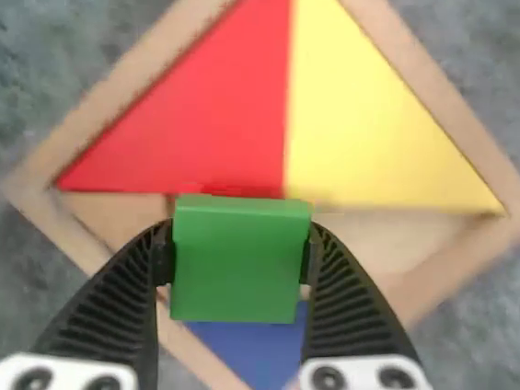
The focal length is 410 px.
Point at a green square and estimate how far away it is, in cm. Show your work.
Location: (236, 262)
Edge pixels: (174, 257), (301, 263)
Apparent size = sqrt((301 - 174)^2 + (263 - 257)^2) = 127 px
Real size: about 3.4 cm
Distance = focal length * real size / apparent size = 410 * 3.4 / 127 = 11.0 cm
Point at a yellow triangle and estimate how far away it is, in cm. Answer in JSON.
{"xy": [361, 124], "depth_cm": 12.7}
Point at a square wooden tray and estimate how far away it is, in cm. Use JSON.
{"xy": [132, 69], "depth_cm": 12.3}
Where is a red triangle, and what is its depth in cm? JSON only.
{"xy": [205, 124], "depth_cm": 12.5}
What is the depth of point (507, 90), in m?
0.133
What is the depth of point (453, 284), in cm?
14.0
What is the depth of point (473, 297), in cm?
14.6
